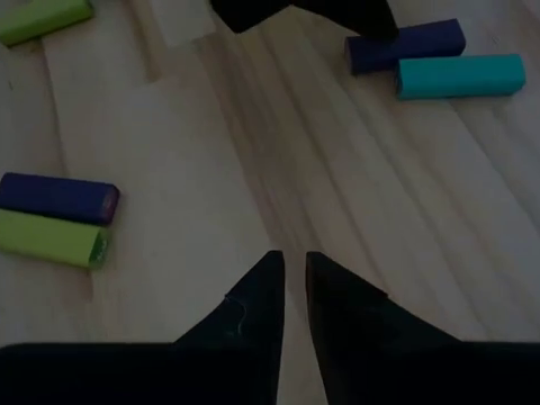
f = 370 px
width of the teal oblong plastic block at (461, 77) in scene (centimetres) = 2.6
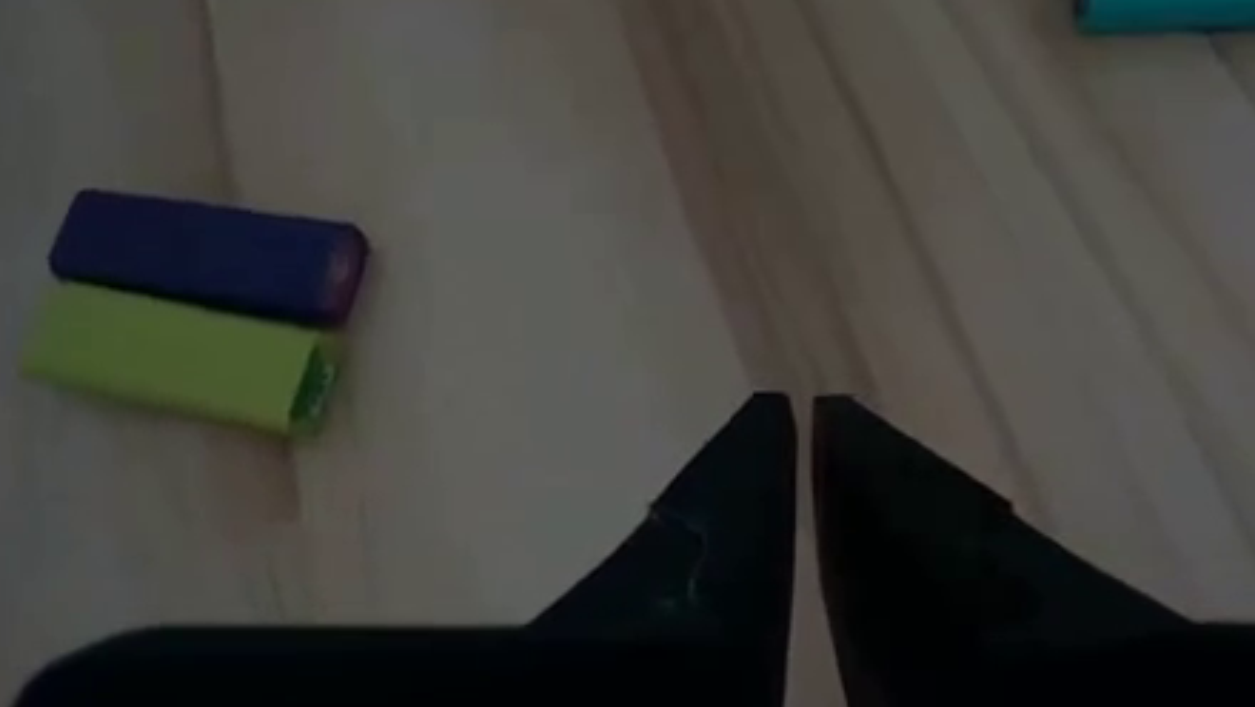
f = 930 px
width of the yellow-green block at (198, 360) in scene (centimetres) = 2.4
